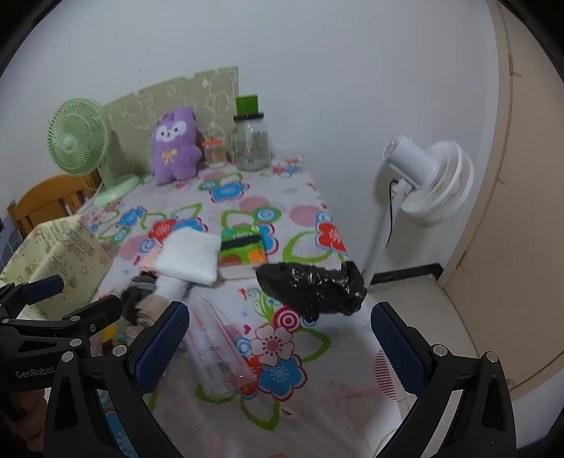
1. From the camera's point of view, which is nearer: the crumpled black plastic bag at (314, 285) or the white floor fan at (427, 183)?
crumpled black plastic bag
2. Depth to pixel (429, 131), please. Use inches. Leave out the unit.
22.8
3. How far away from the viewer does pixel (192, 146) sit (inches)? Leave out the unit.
19.2
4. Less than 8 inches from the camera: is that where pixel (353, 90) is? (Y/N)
N
